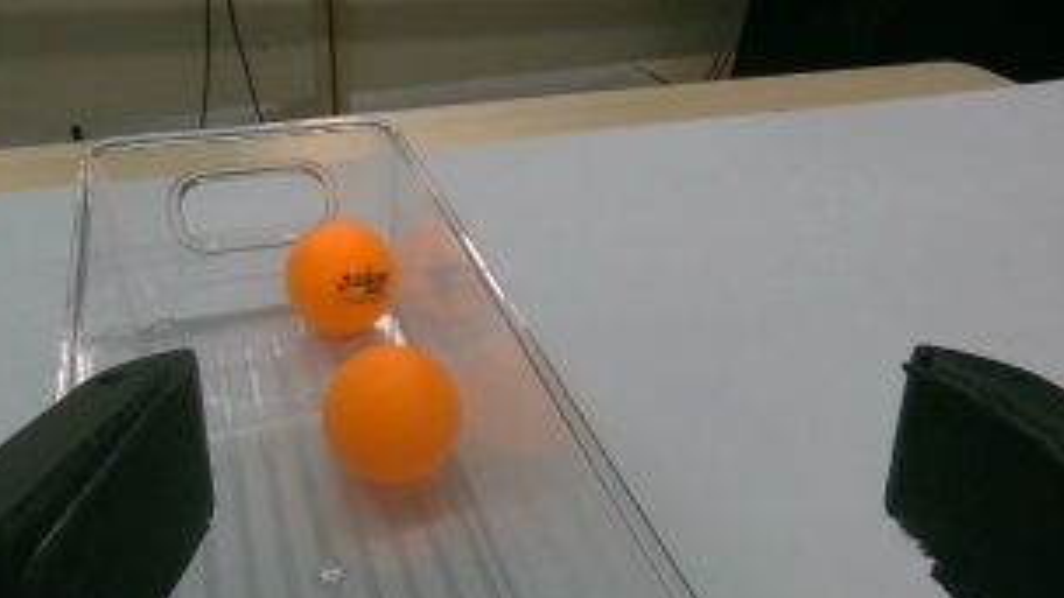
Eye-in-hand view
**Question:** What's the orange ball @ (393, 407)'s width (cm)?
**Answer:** 3.8

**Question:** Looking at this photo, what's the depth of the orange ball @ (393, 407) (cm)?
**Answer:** 20.7

